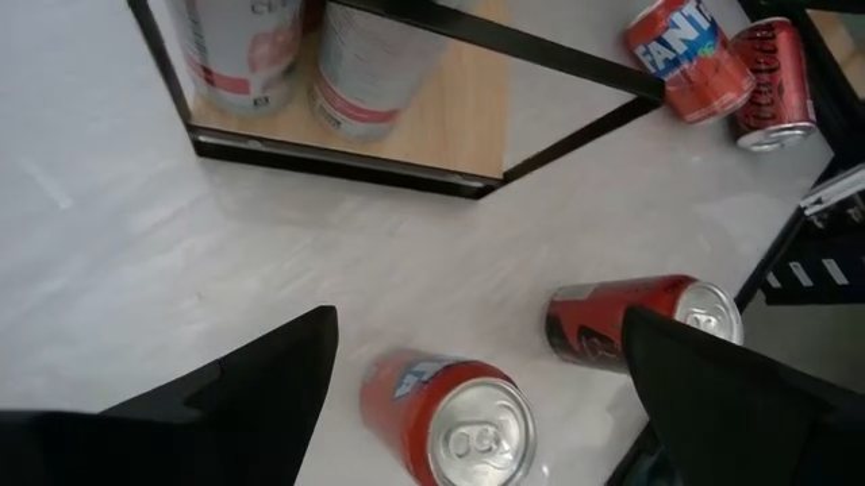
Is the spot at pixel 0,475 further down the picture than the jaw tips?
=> yes
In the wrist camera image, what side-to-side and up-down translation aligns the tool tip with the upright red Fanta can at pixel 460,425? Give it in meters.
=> left 0.000 m, down 0.079 m
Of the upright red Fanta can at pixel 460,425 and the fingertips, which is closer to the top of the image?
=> the fingertips
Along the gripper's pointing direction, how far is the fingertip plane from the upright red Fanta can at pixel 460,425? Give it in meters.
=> 0.052 m
